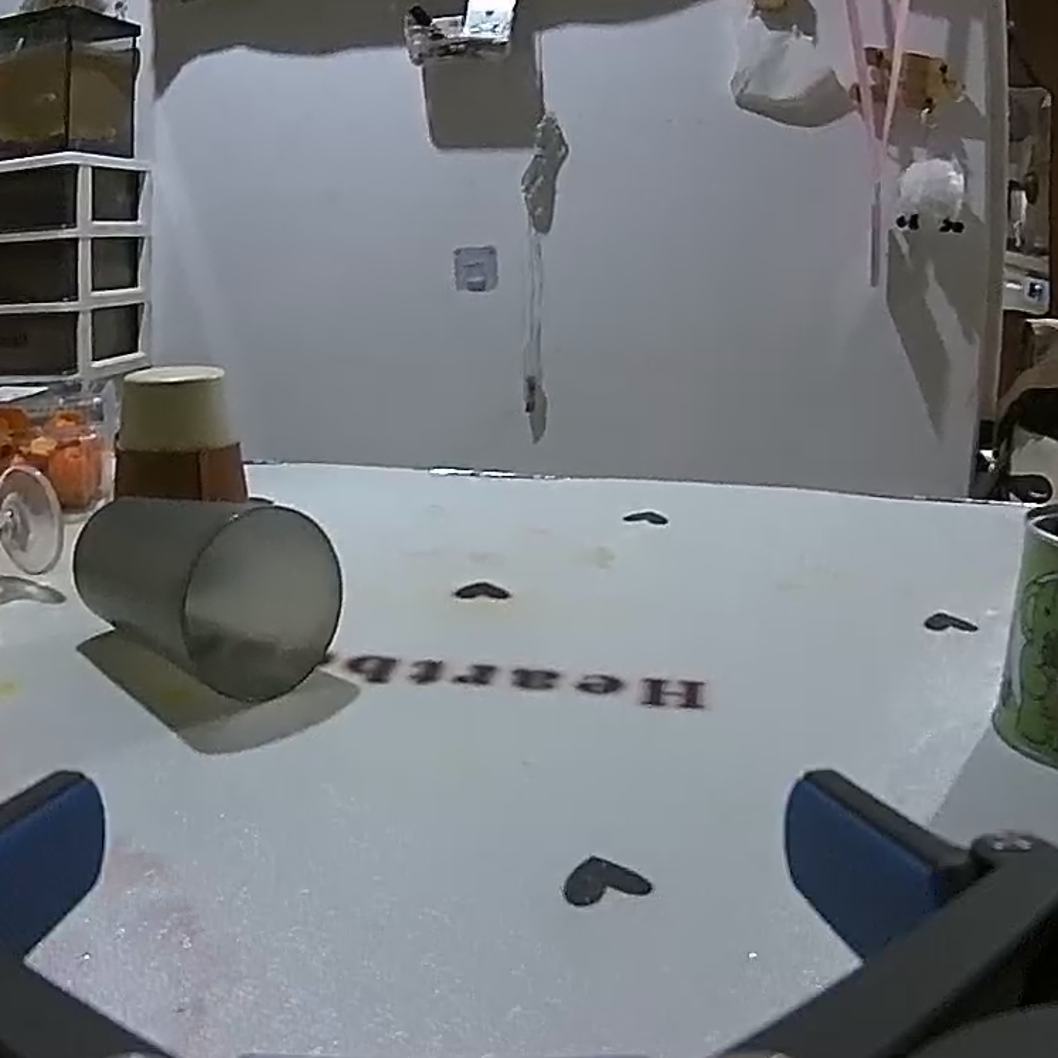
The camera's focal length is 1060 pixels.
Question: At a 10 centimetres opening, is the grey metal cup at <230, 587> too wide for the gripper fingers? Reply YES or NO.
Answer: NO

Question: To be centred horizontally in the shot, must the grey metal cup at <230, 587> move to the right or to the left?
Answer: Right

